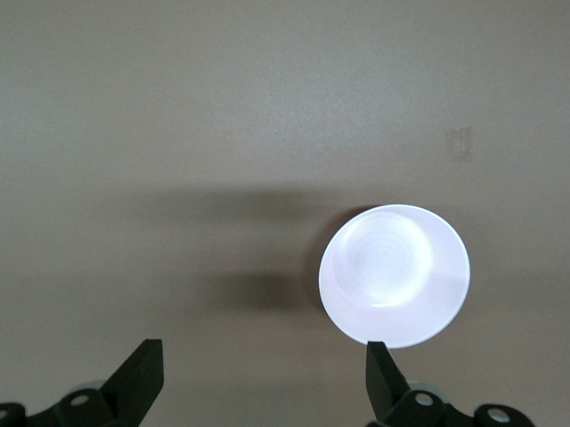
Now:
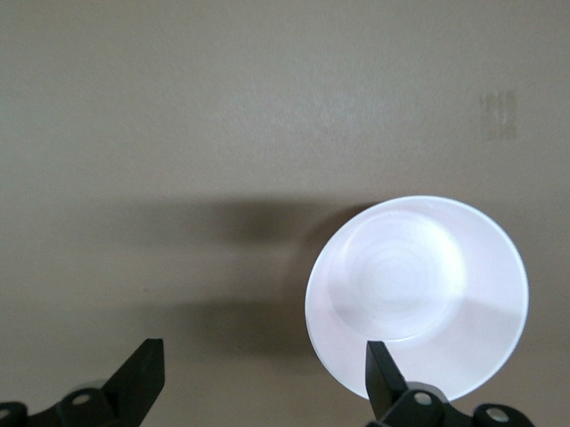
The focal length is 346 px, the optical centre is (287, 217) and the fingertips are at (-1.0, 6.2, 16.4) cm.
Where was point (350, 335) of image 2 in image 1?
[348, 301]
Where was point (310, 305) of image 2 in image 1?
[322, 279]
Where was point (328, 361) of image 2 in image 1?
[334, 318]
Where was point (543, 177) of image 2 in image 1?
[490, 190]
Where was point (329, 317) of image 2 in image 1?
[334, 287]
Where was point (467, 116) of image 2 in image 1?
[436, 144]
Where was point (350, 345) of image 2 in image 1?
[348, 308]
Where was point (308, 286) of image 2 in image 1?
[321, 264]
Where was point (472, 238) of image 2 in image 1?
[436, 233]
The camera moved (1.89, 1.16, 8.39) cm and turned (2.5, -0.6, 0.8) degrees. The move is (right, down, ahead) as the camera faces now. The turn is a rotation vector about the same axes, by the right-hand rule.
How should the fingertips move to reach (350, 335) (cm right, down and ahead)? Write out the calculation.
Same point in image 1: (348, 301)
Lens distortion: small
Corrected for the turn = (348, 301) rotated by (-2.5, 0.6, -0.8) degrees = (354, 316)
Disparity in y = 316 - 335 = -19 px
Pixels from centre = 316 - 217 = 99 px
Depth = (focal length × move down - pixels from centre × move ahead) / disparity = (346 × 1.16 - 99 × 8.39) / (-19) = (401.36 - 830.61) / (-19) = -429.25 / (-19) = 22.6 cm
Right of the camera = (x - centre x) × depth / focal length = (350 - 287) × 22.6 / 346 = 4.1 cm
Down from the camera = (y - centre y) × depth / focal length = (335 - 217) × 22.6 / 346 = 7.7 cm
From the fingertips = (right, down, depth) - fingertips = (4.1, 7.7, 22.6) - (-1.0, 6.2, 16.4) = (5.1, 1.5, 6.2) cm
Between the fingers? no
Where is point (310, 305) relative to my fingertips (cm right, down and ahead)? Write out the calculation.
Same point in image 1: (322, 279)
Lens distortion: small
Corrected for the turn = (322, 279) rotated by (-2.5, 0.6, -0.8) degrees = (327, 294)
Disparity in x = 327 - 310 = 17 px
Pixels from centre = 327 - 287 = 40 px
Depth = (focal length × move right - pixels from centre × move ahead) / disparity = (346 × 1.89 - 40 × 8.39) / 17 = (653.94 - 335.6) / 17 = 318.34 / 17 = 18.7 cm
Right of the camera = (x - centre x) × depth / focal length = (310 - 287) × 18.7 / 346 = 1.2 cm
Down from the camera = (y - centre y) × depth / focal length = (305 - 217) × 18.7 / 346 = 4.8 cm
From the fingertips = (right, down, depth) - fingertips = (1.2, 4.8, 18.7) - (-1.0, 6.2, 16.4) = (2.2, -1.4, 2.3) cm
Between the fingers? no
